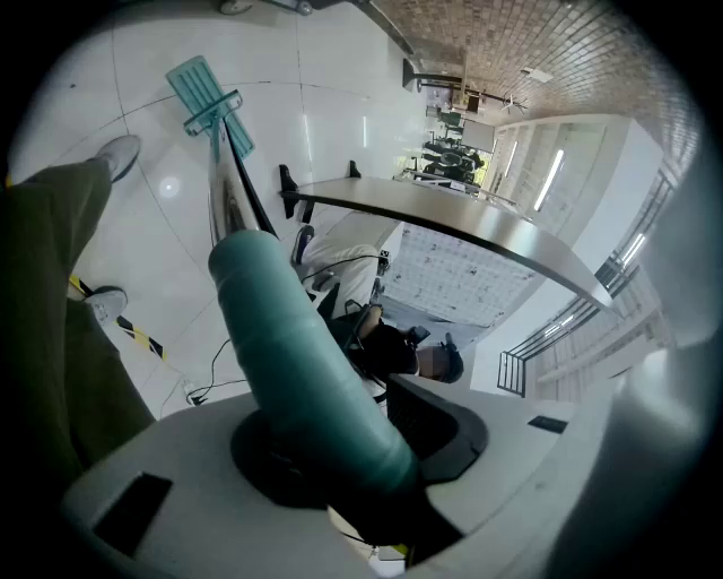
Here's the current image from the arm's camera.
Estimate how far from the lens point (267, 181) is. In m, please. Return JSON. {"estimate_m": 0.69}
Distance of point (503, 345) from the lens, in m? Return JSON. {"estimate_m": 3.30}
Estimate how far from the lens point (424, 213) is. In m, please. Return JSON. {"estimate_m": 0.62}
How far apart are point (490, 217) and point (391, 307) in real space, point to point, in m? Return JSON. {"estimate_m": 1.75}
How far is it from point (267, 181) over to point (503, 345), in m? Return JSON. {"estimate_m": 5.03}
